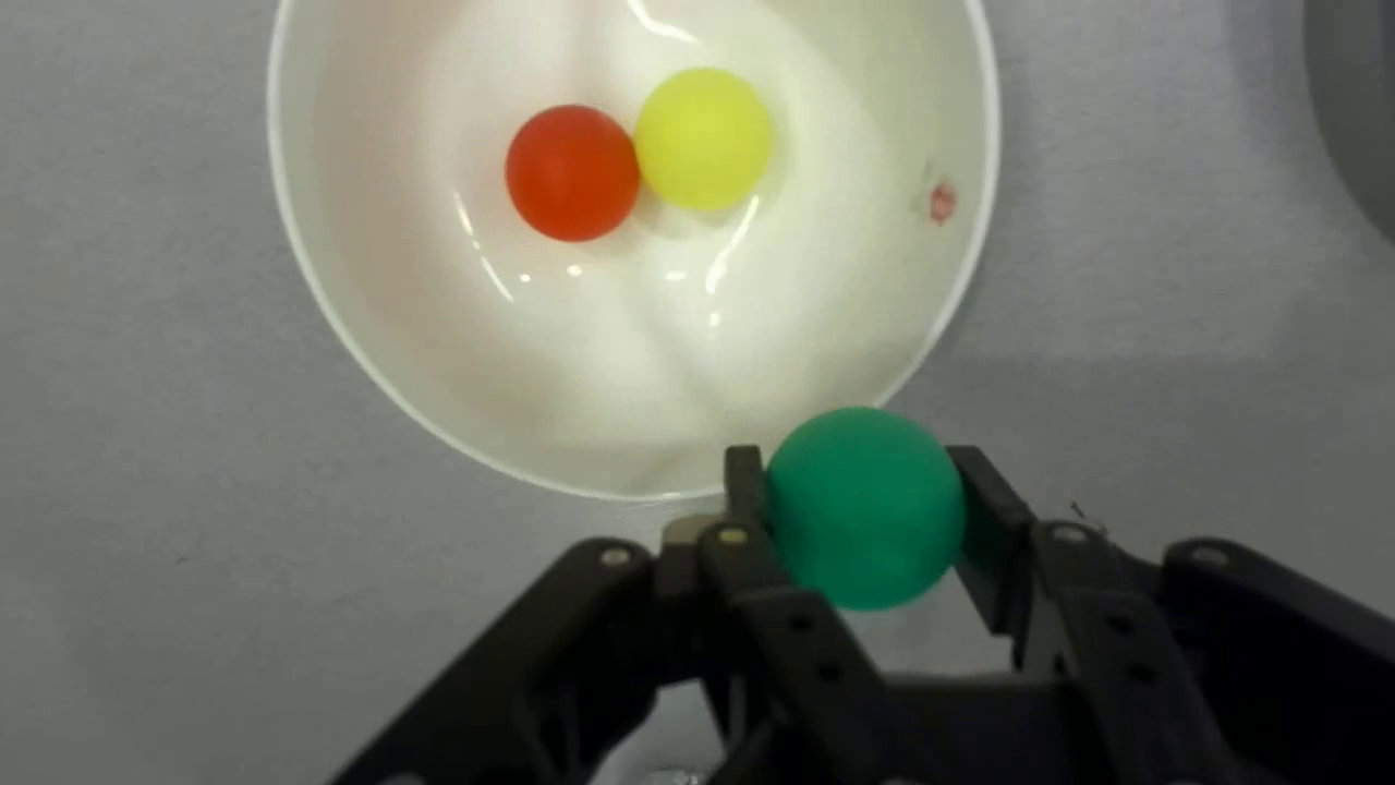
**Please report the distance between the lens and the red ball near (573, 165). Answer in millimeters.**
Around 223 mm

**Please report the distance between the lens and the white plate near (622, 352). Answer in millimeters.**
Around 268 mm

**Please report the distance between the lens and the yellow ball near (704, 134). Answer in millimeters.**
Around 221 mm

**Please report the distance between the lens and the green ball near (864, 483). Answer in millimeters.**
Around 146 mm

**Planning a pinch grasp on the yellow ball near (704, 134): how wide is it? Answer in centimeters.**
Around 3.8 cm

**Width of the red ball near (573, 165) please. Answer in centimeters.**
Around 3.7 cm

